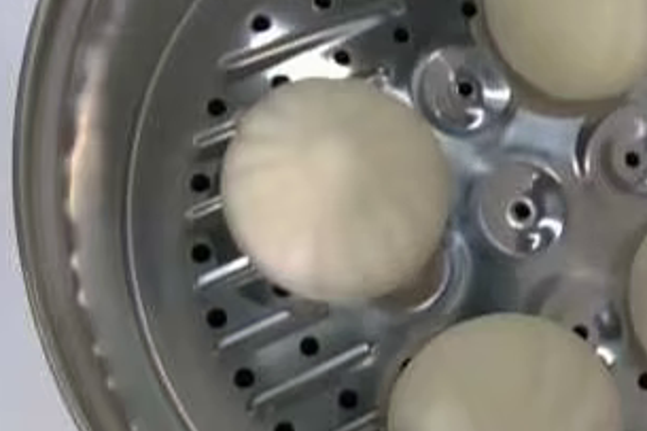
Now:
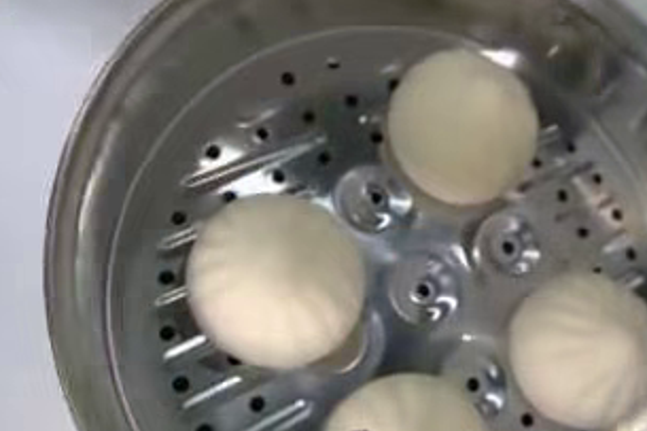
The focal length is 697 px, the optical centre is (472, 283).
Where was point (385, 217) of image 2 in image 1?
[476, 115]
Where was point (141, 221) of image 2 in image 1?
[168, 111]
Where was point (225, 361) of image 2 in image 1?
[271, 292]
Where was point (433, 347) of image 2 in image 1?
[532, 284]
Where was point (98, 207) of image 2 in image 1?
[110, 89]
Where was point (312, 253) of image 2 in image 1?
[379, 157]
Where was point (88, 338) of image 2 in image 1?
[86, 260]
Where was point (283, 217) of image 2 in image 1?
[344, 109]
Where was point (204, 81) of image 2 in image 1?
out of view
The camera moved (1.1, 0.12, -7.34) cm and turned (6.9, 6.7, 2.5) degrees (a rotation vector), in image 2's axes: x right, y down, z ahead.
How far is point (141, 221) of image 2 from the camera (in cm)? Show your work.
Match in image 1: (168, 111)
Lens distortion: small
With the camera's turn undone = (168, 111) rotated by (-6.9, -6.7, -2.5) degrees = (67, 206)
Parallax in x = 67 - 141 = -74 px
Pixels from centre = 67 - 472 = -405 px
Depth = (focal length · move right - pixels from centre · move ahead) / parallax = (697 · 1.1 - (-405) · (-7.34)) / (-74) = (766.7 - 2972.7) / (-74) = -2206 / (-74) = 29.8 cm
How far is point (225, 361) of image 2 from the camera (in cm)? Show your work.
Match in image 1: (271, 292)
Lens distortion: small
With the camera's turn undone = (271, 292) rotated by (-6.9, -6.7, -2.5) degrees = (179, 390)
Parallax in x = 179 - 225 = -46 px
Pixels from centre = 179 - 472 = -293 px
Depth = (focal length · move right - pixels from centre · move ahead) / parallax = (697 · 1.1 - (-293) · (-7.34)) / (-46) = (766.7 - 2150.62) / (-46) = -1383.92 / (-46) = 30.1 cm
